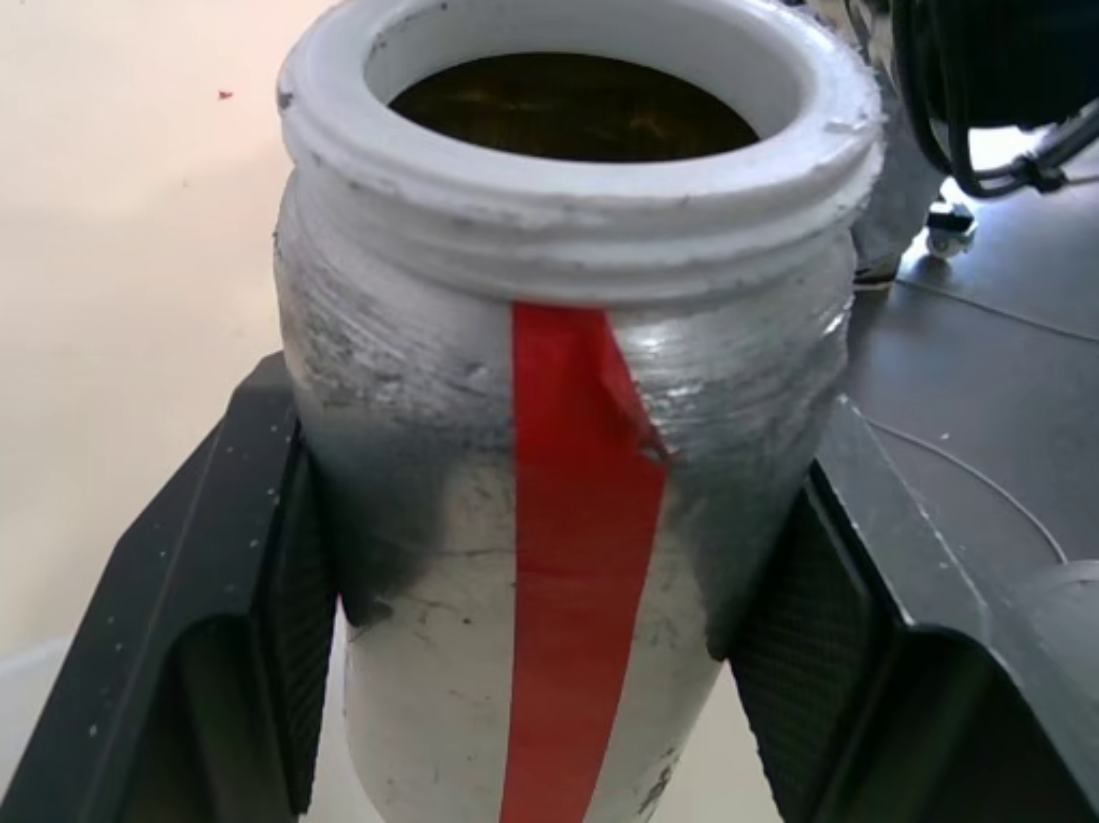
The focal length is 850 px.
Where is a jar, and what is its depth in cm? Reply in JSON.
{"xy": [566, 366], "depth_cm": 5.5}
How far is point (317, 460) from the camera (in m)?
0.070
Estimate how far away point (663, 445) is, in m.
0.056
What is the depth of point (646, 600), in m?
0.065
